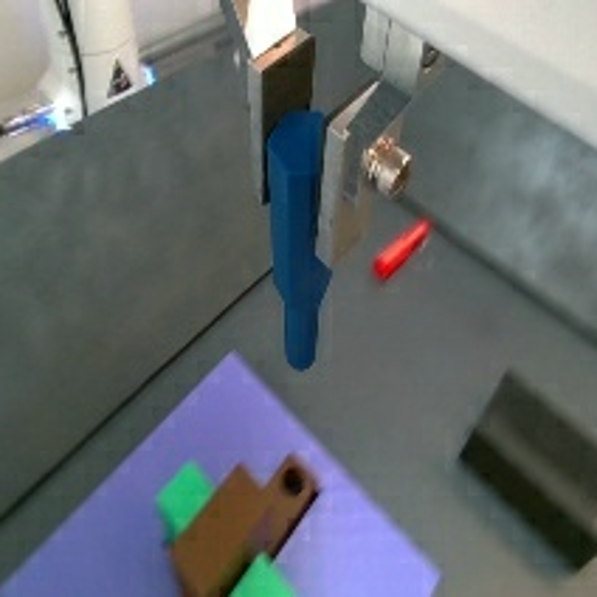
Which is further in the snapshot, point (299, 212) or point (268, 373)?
point (268, 373)

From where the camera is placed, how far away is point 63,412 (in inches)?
16.06

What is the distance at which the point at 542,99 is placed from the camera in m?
0.066

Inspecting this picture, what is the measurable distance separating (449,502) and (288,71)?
38.6cm

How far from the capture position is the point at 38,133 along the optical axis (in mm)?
610

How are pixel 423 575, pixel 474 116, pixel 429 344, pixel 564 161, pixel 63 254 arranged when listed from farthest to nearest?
1. pixel 474 116
2. pixel 564 161
3. pixel 429 344
4. pixel 63 254
5. pixel 423 575

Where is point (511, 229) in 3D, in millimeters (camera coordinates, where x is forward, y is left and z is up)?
(600, -284, 69)

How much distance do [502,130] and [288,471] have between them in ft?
1.550

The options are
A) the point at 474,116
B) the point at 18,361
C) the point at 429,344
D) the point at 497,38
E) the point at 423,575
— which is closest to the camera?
the point at 497,38

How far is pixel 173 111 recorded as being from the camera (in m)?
0.484

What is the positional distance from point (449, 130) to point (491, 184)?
85mm

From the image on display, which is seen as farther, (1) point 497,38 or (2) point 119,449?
(2) point 119,449

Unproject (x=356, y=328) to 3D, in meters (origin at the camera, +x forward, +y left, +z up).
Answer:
(0.532, -0.068, -0.026)

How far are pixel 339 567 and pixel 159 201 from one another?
1.067 ft

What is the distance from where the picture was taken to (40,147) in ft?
1.314

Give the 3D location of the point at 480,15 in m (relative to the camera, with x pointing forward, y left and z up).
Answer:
(0.066, -0.027, 0.032)

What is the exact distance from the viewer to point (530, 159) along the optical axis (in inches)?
23.48

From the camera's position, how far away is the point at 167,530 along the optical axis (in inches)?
12.18

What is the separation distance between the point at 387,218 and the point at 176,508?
459 millimetres

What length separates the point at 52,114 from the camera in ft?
1.993

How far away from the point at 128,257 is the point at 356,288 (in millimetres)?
278

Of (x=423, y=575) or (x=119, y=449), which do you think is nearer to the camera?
(x=423, y=575)

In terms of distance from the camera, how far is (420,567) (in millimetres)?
340
